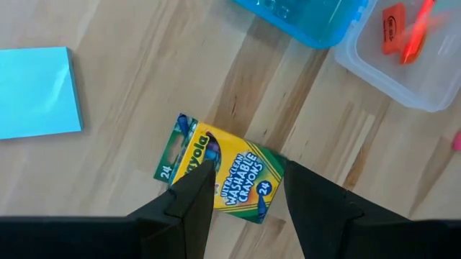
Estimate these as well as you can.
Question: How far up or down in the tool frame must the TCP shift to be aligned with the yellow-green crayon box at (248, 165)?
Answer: 5.3 cm down.

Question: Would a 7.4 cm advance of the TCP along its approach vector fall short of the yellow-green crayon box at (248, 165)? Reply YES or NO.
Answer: YES.

